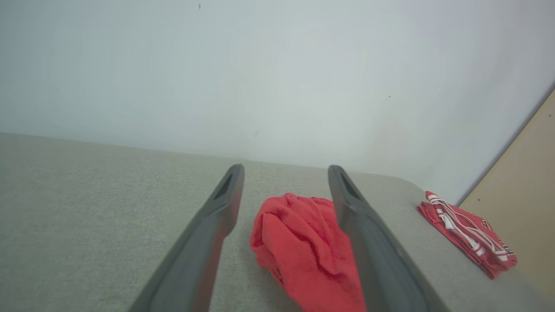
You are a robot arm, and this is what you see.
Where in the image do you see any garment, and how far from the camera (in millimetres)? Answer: (303, 247), 183mm
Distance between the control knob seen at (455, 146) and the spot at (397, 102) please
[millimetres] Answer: not in this picture
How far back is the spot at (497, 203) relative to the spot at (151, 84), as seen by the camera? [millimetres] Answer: approximately 553mm
